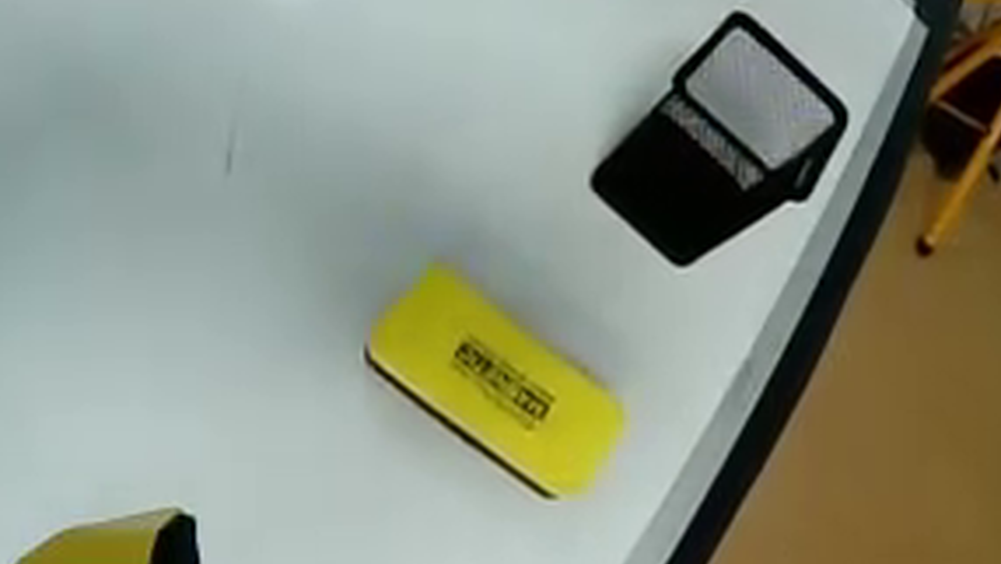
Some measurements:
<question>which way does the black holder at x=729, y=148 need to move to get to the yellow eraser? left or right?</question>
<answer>left</answer>
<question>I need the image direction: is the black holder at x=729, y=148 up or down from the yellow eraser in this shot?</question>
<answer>up</answer>
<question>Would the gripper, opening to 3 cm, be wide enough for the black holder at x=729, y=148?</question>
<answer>No</answer>
